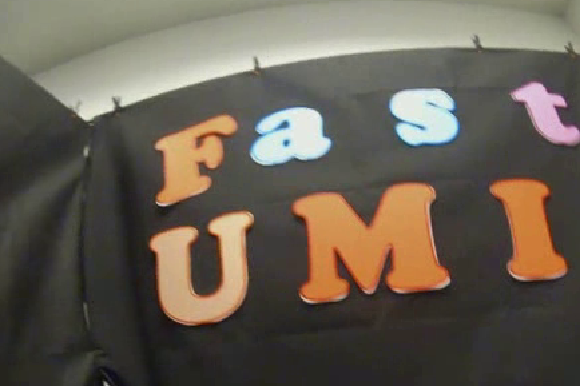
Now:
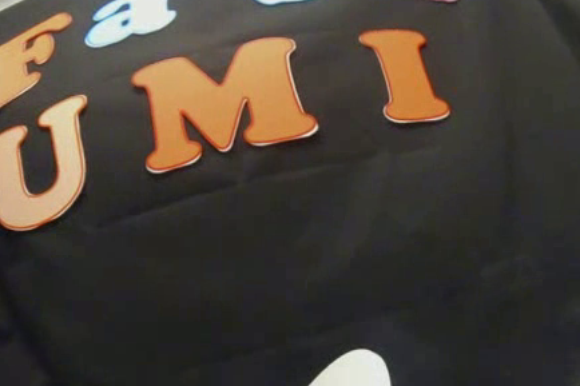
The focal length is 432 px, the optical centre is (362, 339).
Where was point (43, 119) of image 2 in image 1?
[212, 226]
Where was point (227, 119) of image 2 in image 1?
[373, 263]
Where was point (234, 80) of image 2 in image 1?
[381, 225]
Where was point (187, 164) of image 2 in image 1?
[336, 300]
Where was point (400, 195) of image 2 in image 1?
[518, 346]
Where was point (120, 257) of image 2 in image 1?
[266, 368]
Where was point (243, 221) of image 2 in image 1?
[381, 356]
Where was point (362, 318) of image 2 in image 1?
out of view
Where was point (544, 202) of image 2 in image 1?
out of view
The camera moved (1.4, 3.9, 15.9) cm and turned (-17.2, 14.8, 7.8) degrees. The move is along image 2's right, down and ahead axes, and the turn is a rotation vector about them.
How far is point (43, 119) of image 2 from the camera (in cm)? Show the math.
Match in image 1: (212, 226)
Lens distortion: too large to triangulate
Depth ≈ 74.2 cm
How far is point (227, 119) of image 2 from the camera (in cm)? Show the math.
Match in image 1: (373, 263)
Lens distortion: too large to triangulate
Depth ≈ 86.1 cm
